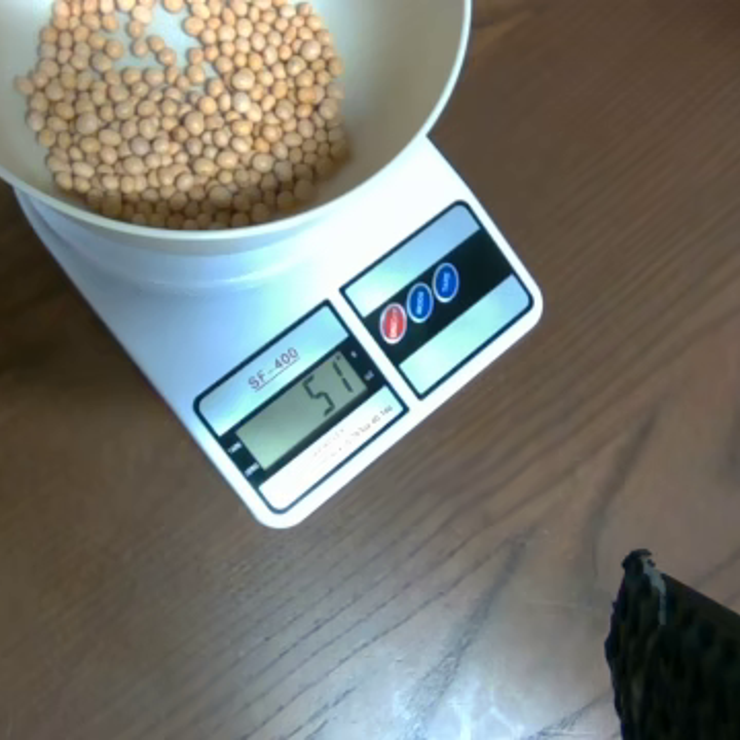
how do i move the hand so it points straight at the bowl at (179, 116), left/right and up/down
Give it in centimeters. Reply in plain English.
You'd go 4.4 cm left and 4.9 cm up.
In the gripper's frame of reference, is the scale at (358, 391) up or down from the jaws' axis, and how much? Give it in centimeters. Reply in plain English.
The gripper should go 5.1 cm down.
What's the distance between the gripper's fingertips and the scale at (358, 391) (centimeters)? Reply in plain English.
About 17.2 cm.
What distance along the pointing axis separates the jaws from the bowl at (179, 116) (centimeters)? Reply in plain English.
Something like 18.8 cm.
